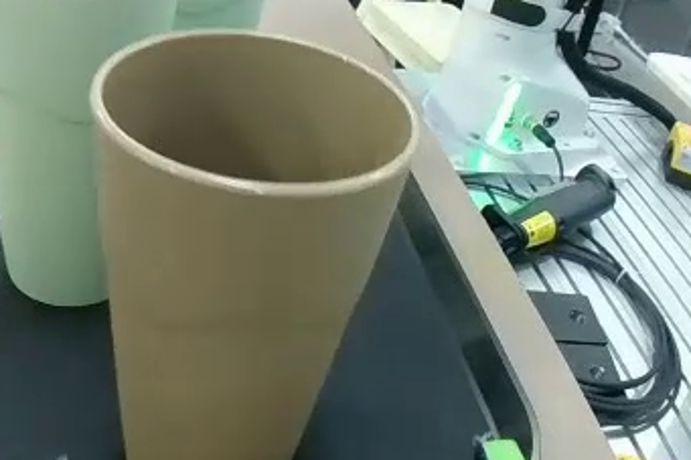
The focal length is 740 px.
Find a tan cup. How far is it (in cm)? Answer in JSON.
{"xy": [242, 280], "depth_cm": 17.4}
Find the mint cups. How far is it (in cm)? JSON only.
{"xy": [65, 108], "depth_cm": 25.8}
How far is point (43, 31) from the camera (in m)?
0.235
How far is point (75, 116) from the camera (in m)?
0.262
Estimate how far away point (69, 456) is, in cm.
26.8
